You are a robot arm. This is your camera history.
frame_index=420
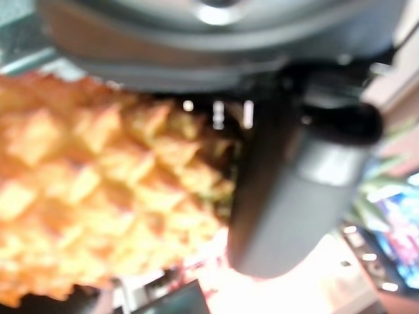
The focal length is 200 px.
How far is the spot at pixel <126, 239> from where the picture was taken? Estimated at 0.082 m.
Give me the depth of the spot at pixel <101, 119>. 0.068 m.
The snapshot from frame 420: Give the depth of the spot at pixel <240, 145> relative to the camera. About 0.088 m from the camera.
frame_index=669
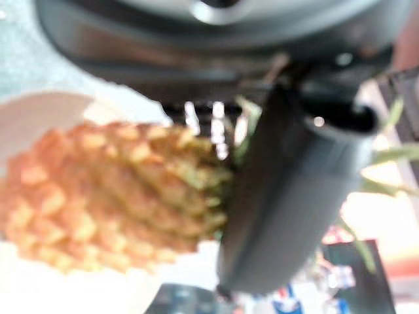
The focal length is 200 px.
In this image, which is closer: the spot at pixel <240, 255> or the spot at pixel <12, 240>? Looks like the spot at pixel <240, 255>.
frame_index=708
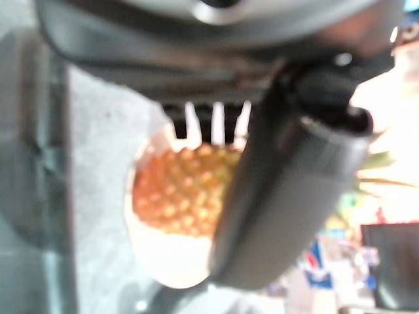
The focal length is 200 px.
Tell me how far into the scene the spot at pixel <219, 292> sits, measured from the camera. Roughly 0.311 m from the viewpoint.
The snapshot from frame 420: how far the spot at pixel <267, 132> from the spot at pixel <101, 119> Approximately 0.056 m.
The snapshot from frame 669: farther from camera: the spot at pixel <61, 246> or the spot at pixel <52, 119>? The spot at pixel <52, 119>, it's more distant.
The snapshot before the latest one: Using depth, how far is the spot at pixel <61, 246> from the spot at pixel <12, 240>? approx 0.034 m
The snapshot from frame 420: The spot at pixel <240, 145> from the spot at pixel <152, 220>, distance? Estimated: 0.050 m.
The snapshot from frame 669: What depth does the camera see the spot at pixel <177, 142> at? About 0.089 m from the camera.
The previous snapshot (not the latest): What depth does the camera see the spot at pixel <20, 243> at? About 0.098 m from the camera.
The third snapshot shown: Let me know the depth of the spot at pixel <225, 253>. Looks like 0.074 m.
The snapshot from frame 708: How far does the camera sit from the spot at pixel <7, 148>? It's roughly 0.133 m from the lens.
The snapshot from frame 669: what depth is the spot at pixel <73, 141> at Maybe 0.095 m.
